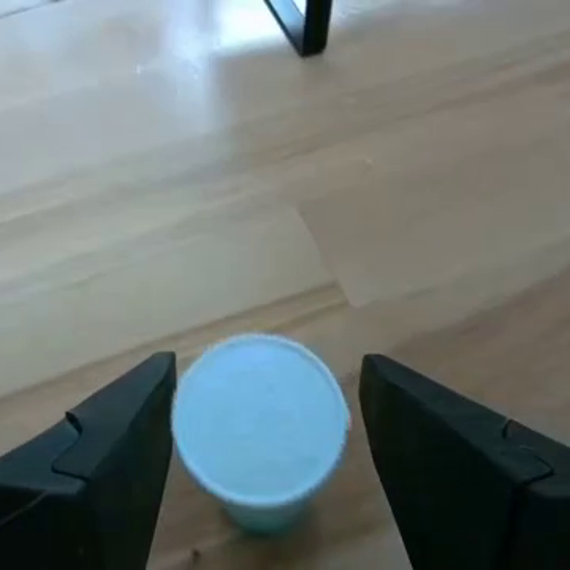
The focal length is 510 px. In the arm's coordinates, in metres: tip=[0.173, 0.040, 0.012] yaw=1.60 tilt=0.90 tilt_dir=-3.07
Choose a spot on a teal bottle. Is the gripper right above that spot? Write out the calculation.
Teal bottle: at (260, 426)
Spot straight below the gripper: (276, 420)
Offset right in the image ≈ -0.005 m
Offset up in the image ≈ -0.020 m
Image right, in the arm's axes = (cos(yaw), sin(yaw)) = (cos(1.60), sin(1.60)) = (-0.029, 1.000)
Image up, in the arm's axes = (-sin(yaw), cos(yaw)) = (-1.000, -0.029)
Move = offset right * image right + offset up * image up = -0.005 * (-0.029, 1.000) + (-0.020) * (-1.000, -0.029) = (0.020, -0.004) m
Target = tip + move = (0.173, 0.040) + (0.020, -0.004) = (0.193, 0.036) m
Length of the move = sqrt(0.020^2 + (-0.004)^2) = 0.02040 m
Lined up (within 0.02 m)? 0.02040 >= 0.02, so no
